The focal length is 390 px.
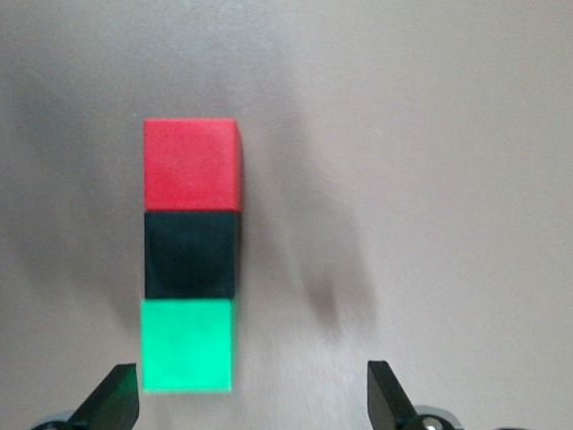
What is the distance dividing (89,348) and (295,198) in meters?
0.118

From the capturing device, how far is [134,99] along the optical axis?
17.9 centimetres

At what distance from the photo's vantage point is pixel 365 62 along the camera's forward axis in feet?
0.609

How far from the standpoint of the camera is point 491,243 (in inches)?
7.39

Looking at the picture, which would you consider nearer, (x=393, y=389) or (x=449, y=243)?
(x=393, y=389)

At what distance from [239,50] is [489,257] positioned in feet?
0.505

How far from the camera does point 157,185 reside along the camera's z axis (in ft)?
0.468

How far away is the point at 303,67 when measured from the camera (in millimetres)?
184

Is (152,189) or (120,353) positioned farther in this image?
(120,353)

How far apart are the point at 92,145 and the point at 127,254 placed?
0.173ft

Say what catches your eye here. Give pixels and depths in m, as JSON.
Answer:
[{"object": "red cube", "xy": [192, 165], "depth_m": 0.143}]

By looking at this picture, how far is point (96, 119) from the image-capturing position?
0.178 meters

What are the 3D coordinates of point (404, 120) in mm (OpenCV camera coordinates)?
(56, -45, 186)

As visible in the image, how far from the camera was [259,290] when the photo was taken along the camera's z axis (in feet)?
0.592

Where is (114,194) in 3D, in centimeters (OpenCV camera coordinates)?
(-7.9, -0.9, 17.8)

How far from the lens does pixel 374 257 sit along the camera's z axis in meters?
0.184

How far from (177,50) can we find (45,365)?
15.8 centimetres
